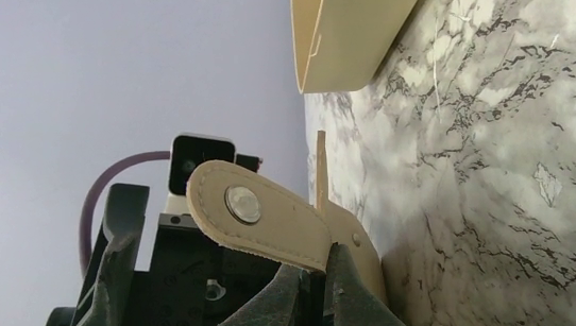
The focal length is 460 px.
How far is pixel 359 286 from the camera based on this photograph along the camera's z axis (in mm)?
99

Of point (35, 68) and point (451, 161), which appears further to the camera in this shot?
point (35, 68)

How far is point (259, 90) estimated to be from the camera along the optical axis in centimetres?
76.1

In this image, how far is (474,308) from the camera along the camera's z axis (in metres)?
0.154

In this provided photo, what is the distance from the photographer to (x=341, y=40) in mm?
214

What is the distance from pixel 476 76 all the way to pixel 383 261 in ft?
0.523

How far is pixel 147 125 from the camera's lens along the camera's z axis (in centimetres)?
75.6

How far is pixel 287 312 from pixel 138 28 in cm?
72.7

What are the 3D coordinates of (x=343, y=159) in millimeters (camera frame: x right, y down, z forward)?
(49, -2, 401)

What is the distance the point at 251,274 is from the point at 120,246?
0.091 m

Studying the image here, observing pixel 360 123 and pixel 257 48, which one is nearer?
pixel 360 123

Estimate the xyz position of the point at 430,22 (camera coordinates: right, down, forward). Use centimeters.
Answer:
(5.9, -5.7, 18.6)

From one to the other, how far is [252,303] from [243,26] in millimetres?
701

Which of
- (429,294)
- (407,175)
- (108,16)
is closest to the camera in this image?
(429,294)

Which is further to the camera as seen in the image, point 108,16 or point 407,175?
point 108,16

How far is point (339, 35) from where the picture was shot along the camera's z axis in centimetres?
20.8

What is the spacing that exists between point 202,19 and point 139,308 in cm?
57.9

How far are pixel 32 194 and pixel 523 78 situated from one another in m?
0.786

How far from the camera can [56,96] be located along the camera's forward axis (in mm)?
742

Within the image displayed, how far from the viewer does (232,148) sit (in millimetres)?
320

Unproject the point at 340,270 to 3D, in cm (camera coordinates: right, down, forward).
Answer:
(1.3, 2.6, 11.1)

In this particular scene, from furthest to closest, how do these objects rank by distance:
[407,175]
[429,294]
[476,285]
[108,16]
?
1. [108,16]
2. [407,175]
3. [429,294]
4. [476,285]

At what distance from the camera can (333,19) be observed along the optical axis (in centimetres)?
19.4
